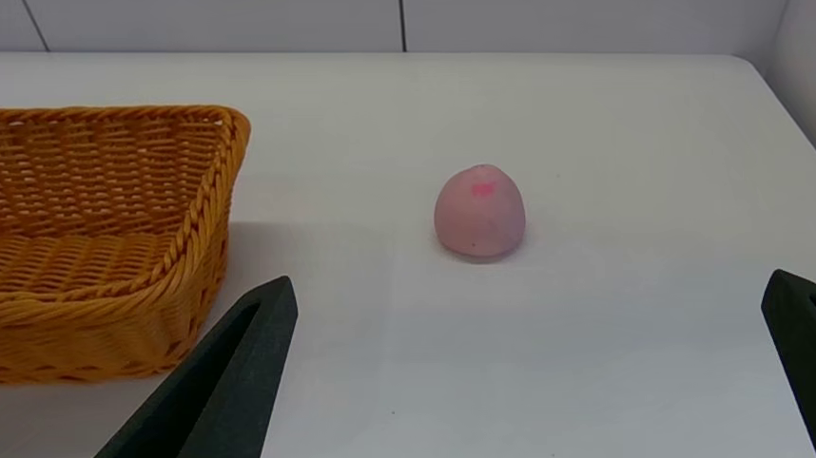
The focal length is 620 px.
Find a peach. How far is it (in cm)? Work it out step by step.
Pixel: (480, 213)
Opposite edges: (480, 164), (480, 261)
Apparent span = 261 - 164 = 97 px
True span ≈ 6.1 cm
Depth = focal length * true span / apparent span = 620 * 6.1 / 97 = 39.0 cm
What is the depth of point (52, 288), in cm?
37.2
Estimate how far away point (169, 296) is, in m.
0.275
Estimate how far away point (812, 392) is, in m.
0.106
